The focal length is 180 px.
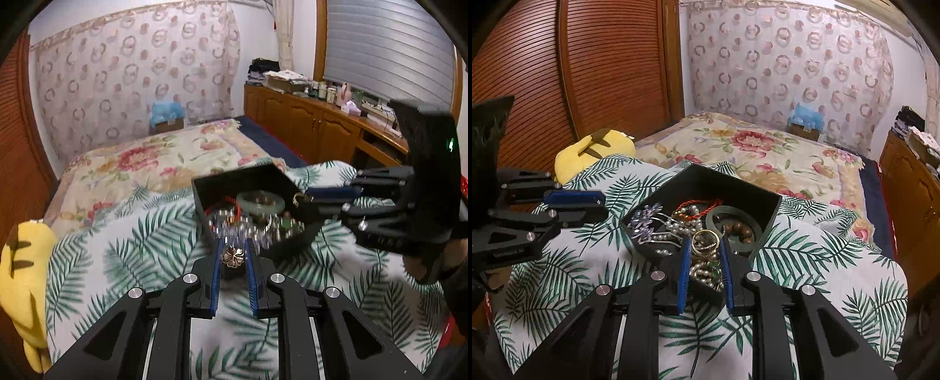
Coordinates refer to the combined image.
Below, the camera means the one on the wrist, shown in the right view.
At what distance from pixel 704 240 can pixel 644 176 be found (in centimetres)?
19.3

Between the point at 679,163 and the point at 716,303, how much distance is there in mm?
760

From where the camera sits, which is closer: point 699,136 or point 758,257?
point 758,257

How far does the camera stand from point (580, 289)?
0.533 ft

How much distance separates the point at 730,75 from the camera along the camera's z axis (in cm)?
166.6

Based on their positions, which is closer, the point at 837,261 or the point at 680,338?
the point at 680,338

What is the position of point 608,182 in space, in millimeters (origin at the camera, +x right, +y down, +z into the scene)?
(-191, -30, 319)

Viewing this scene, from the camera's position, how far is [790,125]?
1.564 metres

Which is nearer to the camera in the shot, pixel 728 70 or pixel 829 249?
pixel 829 249

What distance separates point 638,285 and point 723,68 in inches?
85.70

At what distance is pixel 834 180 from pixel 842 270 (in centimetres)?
78.1

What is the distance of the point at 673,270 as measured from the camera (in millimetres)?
88

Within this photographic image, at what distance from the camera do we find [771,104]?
5.487 ft

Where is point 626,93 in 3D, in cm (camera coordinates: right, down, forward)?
(-47.0, -61.5, 87.1)

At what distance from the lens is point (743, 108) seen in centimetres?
185.8

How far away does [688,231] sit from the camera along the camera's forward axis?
0.200 meters

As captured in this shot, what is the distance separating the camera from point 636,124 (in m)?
1.041
